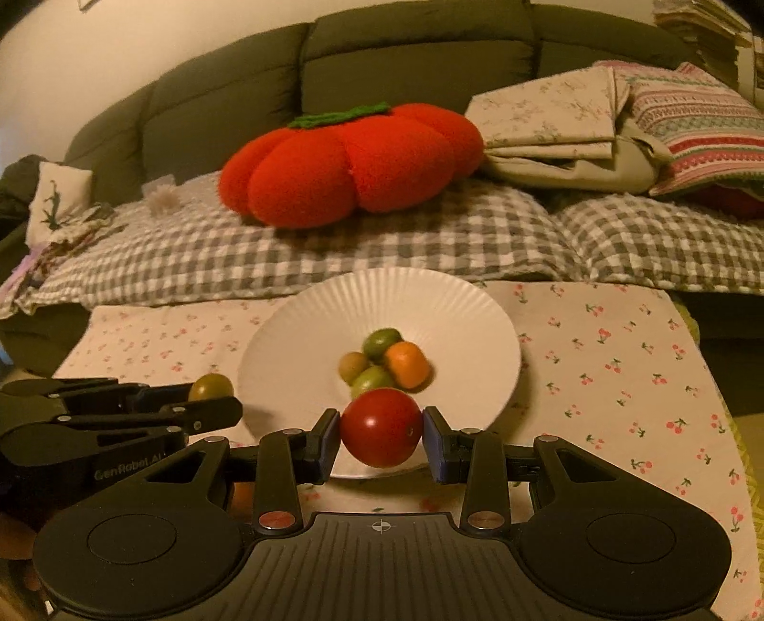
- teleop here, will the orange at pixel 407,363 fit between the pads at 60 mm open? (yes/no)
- yes
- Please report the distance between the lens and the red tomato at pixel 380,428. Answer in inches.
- approx. 4.9 in
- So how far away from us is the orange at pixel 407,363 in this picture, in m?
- approx. 0.252 m
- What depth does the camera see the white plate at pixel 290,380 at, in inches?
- approx. 10.7 in
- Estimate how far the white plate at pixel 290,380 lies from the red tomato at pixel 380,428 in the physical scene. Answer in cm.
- approx. 16.2 cm
